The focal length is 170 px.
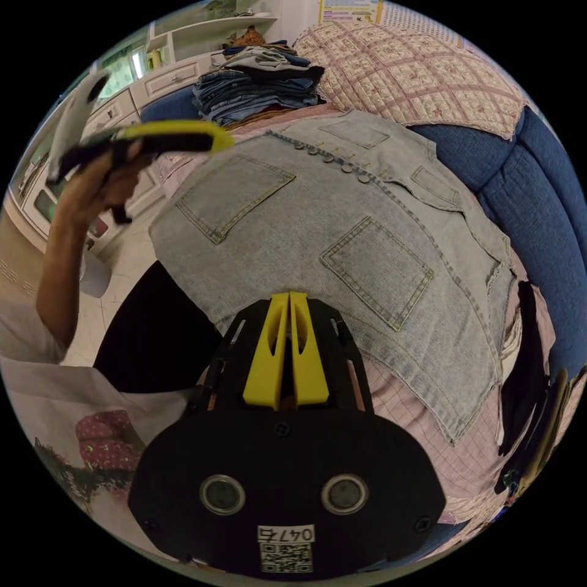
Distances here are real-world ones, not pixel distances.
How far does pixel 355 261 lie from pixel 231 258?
0.615 ft

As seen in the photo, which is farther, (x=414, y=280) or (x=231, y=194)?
(x=231, y=194)

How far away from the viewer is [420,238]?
0.861 feet

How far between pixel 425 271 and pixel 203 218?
0.411m

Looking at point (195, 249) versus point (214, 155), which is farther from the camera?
point (214, 155)

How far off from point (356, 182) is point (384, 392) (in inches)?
15.52

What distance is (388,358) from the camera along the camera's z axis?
7.54 inches

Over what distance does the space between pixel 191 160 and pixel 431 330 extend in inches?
29.19

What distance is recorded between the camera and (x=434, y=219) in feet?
0.949

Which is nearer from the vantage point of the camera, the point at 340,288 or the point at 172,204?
the point at 340,288

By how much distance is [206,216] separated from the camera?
283 mm

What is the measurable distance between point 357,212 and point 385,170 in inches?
7.84

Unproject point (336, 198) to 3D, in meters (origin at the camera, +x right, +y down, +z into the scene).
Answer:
(0.076, -0.187, 0.287)

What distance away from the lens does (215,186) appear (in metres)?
0.310

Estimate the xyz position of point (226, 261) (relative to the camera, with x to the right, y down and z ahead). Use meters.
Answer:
(-0.106, -0.057, 0.250)

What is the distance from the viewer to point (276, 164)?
0.323 metres

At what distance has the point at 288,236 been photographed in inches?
10.20

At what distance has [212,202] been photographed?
294 millimetres

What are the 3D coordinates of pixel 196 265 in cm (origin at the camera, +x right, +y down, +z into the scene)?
(-15.9, -5.4, 24.8)

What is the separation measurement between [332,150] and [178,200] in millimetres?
414

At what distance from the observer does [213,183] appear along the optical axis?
0.315 meters
